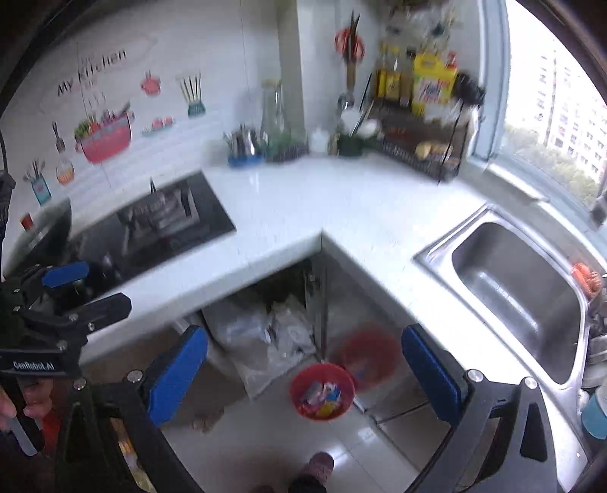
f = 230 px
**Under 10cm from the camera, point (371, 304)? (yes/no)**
no

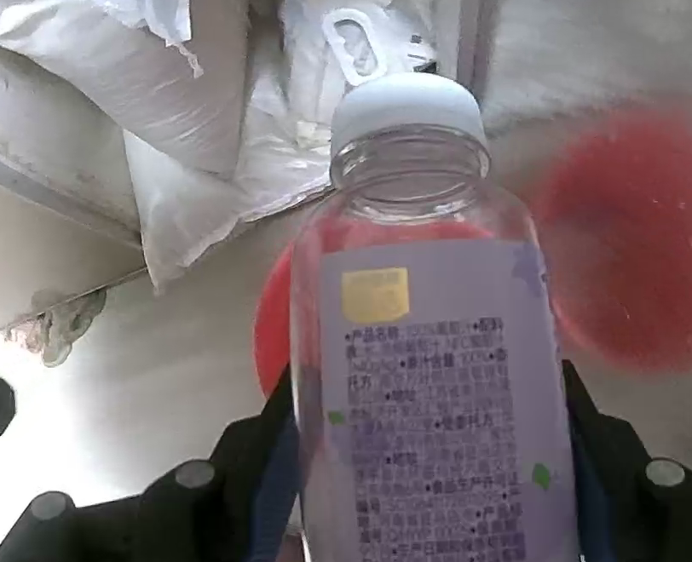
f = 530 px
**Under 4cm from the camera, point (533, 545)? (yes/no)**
no

